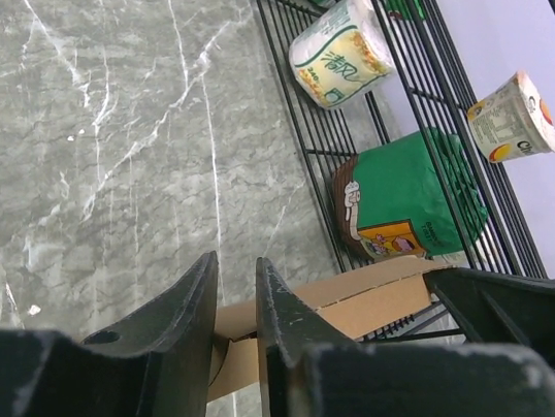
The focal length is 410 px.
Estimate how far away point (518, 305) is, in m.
0.237
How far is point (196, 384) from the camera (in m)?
0.093
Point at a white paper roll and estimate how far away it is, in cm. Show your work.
Pixel: (341, 54)
Edges: (318, 18), (370, 88)
Apparent size = sqrt((370 - 318)**2 + (88 - 18)**2) = 87 px
Real size ~ 9.6 cm
Distance = focal length * real size / apparent size = 410 * 9.6 / 87 = 45.2 cm
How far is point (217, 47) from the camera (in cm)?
42.2
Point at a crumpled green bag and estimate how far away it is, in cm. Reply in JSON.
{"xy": [419, 188], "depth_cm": 36.2}
